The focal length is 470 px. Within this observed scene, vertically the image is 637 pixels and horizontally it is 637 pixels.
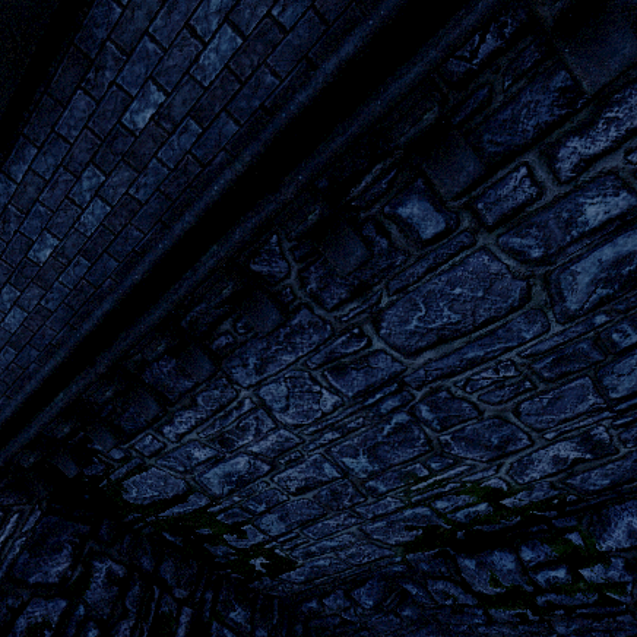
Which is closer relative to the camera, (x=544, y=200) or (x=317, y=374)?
(x=544, y=200)

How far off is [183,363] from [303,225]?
215cm

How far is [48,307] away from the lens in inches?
156

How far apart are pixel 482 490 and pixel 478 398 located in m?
1.73

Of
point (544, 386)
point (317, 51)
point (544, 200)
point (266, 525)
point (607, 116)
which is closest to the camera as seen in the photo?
point (317, 51)

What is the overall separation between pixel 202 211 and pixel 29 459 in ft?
15.0

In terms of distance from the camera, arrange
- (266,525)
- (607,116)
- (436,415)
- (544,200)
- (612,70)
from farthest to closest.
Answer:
(266,525) → (436,415) → (544,200) → (607,116) → (612,70)

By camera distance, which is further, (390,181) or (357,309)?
(357,309)

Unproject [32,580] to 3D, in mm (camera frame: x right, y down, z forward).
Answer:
(-4073, 3743, 6073)

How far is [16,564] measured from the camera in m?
6.19

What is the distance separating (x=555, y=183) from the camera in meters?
3.75

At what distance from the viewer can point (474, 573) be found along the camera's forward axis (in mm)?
6913

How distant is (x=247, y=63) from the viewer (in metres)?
2.82

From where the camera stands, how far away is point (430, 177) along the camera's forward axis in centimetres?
358

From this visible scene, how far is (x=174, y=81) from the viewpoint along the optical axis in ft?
9.42

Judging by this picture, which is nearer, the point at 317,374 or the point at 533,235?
the point at 533,235

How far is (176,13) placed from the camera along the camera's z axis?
267 cm

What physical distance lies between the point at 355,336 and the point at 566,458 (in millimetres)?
3018

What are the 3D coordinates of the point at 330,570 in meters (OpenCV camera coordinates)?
(0.18, 4.28, 7.80)

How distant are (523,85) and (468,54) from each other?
0.44m

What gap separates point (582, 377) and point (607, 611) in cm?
381

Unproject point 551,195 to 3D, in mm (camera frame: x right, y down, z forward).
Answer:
(1727, -919, 3805)

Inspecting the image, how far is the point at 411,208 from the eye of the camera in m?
3.88
